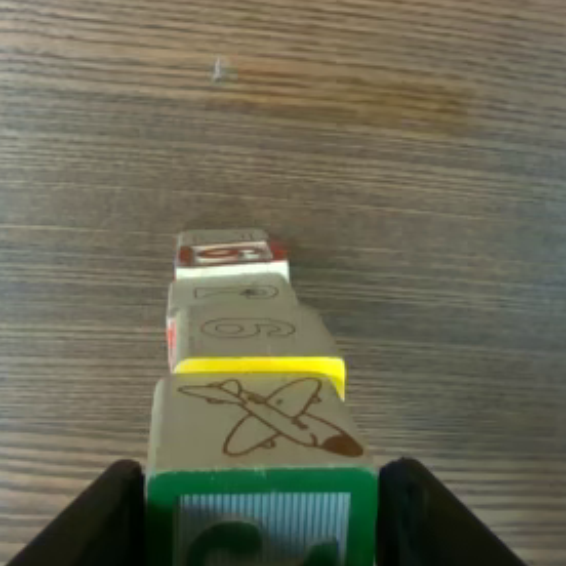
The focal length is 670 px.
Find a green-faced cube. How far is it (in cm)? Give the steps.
Pixel: (259, 456)
Opposite edges: (148, 500), (376, 500)
Apparent size = 376 - 148 = 228 px
True size ~ 3.0 cm
Distance = focal length * true size / apparent size = 670 * 3.0 / 228 = 8.8 cm
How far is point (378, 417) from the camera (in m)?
0.250
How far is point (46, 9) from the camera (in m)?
0.207
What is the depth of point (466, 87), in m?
0.226
